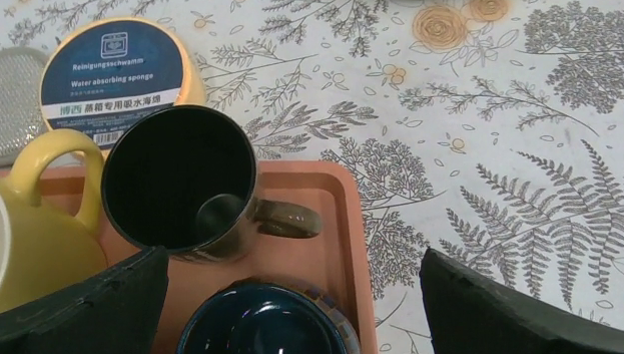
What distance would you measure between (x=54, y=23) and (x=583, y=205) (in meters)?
0.406

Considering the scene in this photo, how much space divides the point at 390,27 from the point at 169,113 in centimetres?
19.8

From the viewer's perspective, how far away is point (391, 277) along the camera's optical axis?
0.265m

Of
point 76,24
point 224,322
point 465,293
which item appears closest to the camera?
point 465,293

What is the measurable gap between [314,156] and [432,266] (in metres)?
0.169

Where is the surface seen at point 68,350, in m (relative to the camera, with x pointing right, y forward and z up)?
(-0.049, 0.082, -0.035)

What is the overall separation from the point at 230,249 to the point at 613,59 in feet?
0.971

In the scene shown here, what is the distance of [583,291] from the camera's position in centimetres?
25.9

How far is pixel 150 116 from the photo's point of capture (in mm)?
189

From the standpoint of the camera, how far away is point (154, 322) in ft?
0.435

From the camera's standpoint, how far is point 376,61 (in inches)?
12.47

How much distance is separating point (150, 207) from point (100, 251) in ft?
0.205

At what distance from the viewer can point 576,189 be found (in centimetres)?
28.0

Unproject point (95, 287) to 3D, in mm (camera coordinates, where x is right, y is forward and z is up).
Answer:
(-52, 99, -26)

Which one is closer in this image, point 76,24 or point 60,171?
point 60,171

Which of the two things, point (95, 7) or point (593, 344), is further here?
point (95, 7)

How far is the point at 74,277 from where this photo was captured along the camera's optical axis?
200mm

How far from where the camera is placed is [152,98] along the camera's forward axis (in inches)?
10.54

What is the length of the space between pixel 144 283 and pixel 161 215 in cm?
10.0

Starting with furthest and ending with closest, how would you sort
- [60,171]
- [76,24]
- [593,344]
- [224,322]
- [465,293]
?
[76,24]
[60,171]
[224,322]
[465,293]
[593,344]

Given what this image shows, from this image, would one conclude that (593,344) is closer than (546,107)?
Yes

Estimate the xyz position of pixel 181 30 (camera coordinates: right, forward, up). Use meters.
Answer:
(-0.100, 0.332, 0.111)

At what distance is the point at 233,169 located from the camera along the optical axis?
0.232 m
